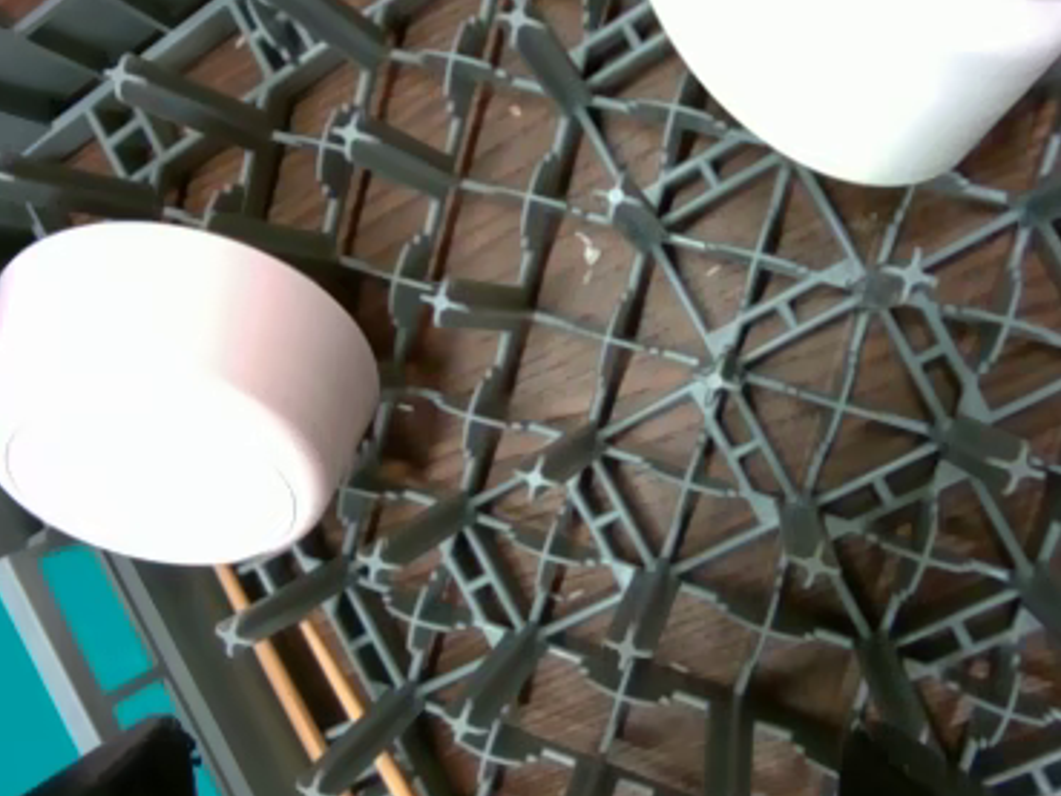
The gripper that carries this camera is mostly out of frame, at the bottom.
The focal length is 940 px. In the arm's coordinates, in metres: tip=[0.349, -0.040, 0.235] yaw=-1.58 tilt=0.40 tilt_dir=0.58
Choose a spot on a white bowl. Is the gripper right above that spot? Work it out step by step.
White bowl: at (179, 398)
Spot straight below the gripper: (669, 465)
Offset right in the picture ~ -0.118 m
Offset up in the picture ~ 0.027 m
Picture right, in the arm's axes = (cos(yaw), sin(yaw)) = (cos(-1.58), sin(-1.58)) = (-0.009, -1.000)
Picture up, in the arm's axes = (-sin(yaw), cos(yaw)) = (1.000, -0.009)
Move = offset right * picture right + offset up * picture up = -0.118 * (-0.009, -1.000) + 0.027 * (1.000, -0.009) = (0.028, 0.118) m
Target = tip + move = (0.349, -0.040) + (0.028, 0.118) = (0.377, 0.078) m
Distance to move = sqrt(0.028**2 + 0.118**2) = 0.121 m
Lined up (within 0.02 m)? 0.121 >= 0.02, so no
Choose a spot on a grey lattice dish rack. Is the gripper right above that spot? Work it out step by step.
Grey lattice dish rack: at (608, 558)
Spot straight below the gripper: (669, 465)
Offset right in the picture ~ -0.021 m
Offset up in the picture ~ -0.033 m
Picture right, in the arm's axes = (cos(yaw), sin(yaw)) = (cos(-1.58), sin(-1.58)) = (-0.009, -1.000)
Picture up, in the arm's axes = (-sin(yaw), cos(yaw)) = (1.000, -0.009)
Move = offset right * picture right + offset up * picture up = -0.021 * (-0.009, -1.000) + (-0.033) * (1.000, -0.009) = (-0.033, 0.021) m
Target = tip + move = (0.349, -0.040) + (-0.033, 0.021) = (0.316, -0.019) m
Distance to move = sqrt((-0.033)**2 + 0.021**2) = 0.039 m
Lined up (within 0.02 m)? 0.039 >= 0.02, so no
